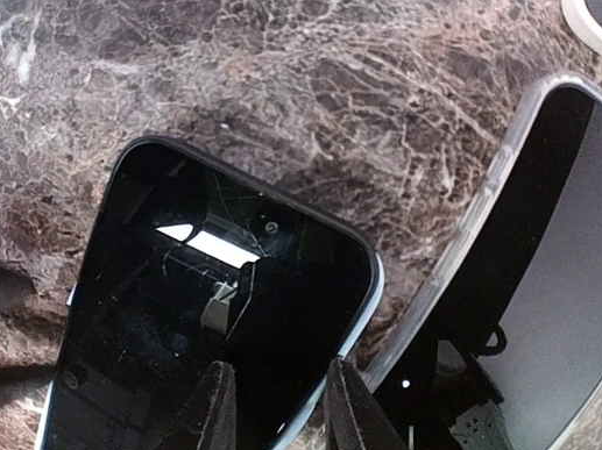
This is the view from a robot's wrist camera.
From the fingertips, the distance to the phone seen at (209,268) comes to 3.5 centimeters.
